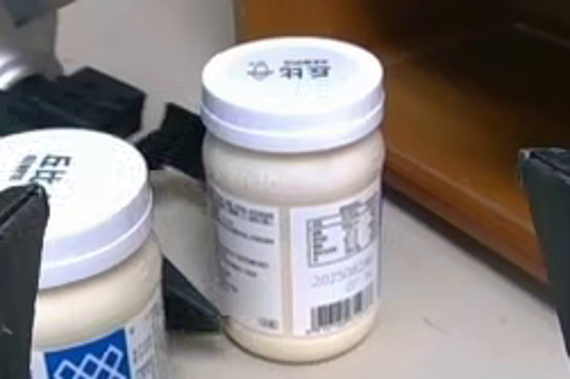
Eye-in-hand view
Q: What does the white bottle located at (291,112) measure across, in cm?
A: About 5.1 centimetres across.
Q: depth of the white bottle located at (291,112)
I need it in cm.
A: Approximately 24.2 centimetres.
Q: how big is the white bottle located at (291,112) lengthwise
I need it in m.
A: Looks like 0.097 metres.
